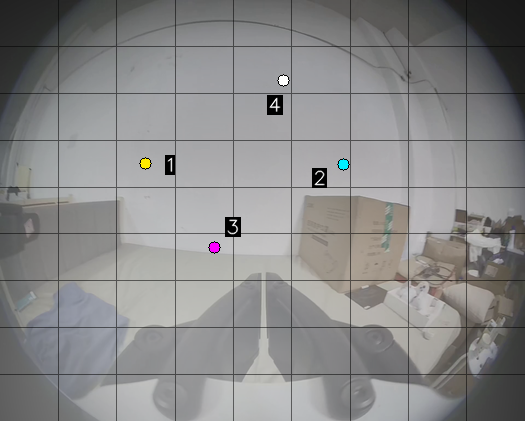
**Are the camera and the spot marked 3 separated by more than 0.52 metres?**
Yes.

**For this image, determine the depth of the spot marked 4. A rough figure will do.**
1.07 metres.

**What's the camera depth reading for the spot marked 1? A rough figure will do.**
0.98 metres.

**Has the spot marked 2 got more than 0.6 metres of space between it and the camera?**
Yes.

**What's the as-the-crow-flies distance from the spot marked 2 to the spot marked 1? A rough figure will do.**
1.68 metres.

